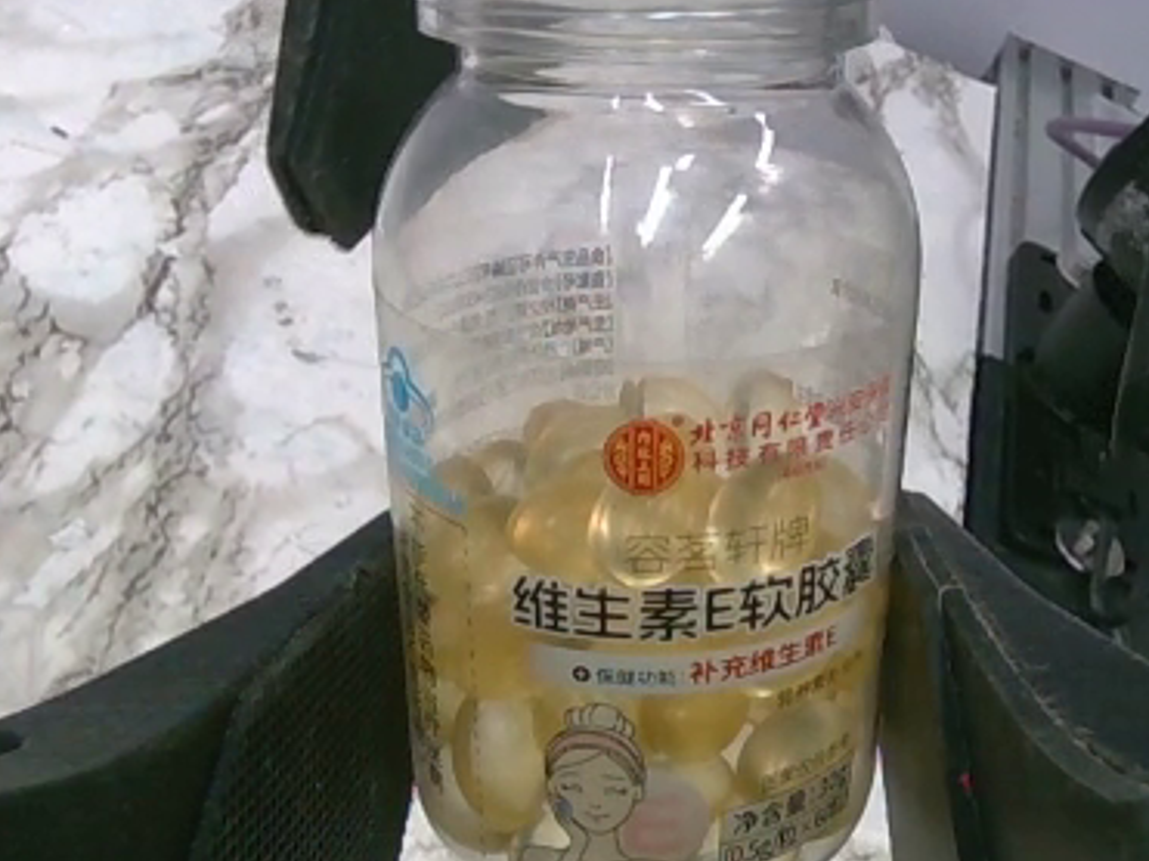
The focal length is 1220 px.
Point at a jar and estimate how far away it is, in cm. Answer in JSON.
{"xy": [645, 236], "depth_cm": 9.1}
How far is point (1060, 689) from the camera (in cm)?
8.6
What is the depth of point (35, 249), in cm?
40.7
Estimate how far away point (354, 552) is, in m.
0.120
